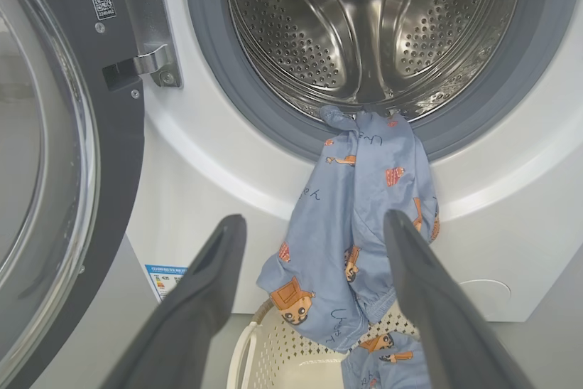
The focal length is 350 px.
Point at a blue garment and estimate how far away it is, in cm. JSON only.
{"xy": [326, 279], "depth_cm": 37.2}
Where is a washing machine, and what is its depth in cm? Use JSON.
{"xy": [114, 52], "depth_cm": 25.2}
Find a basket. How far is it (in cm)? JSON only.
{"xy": [285, 377], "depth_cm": 48.8}
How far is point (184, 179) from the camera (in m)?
0.376
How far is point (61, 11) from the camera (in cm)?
20.8
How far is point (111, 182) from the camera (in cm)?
27.7
